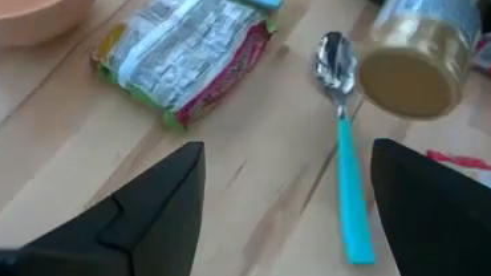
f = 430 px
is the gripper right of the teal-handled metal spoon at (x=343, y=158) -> no
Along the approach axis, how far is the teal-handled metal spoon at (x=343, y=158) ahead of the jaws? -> 7.7 inches
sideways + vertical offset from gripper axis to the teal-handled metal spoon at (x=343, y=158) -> right by 2.4 inches, down by 4.5 inches
